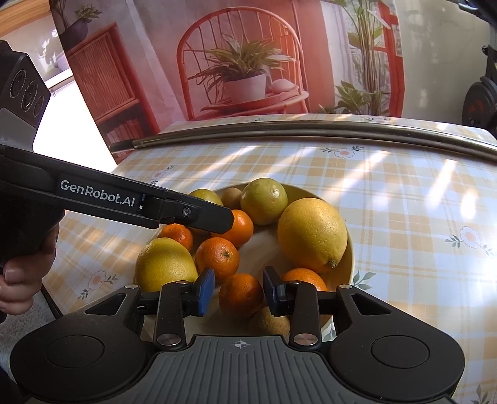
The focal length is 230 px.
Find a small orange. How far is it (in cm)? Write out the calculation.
Location: (216, 253)
Edges: (196, 250), (238, 266)
Size in the image = sqrt((238 - 196)^2 + (266 - 250)^2) = 45 px
Physical size ≈ 3.6 cm
Distance = focal length * physical size / size in the image = 230 * 3.6 / 45 = 18.4 cm
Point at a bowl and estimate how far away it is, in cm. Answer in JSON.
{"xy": [261, 251], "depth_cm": 21.6}
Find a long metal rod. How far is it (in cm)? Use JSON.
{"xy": [328, 131], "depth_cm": 34.3}
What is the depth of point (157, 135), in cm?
52.3
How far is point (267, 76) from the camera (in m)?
0.66
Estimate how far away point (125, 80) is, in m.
0.58
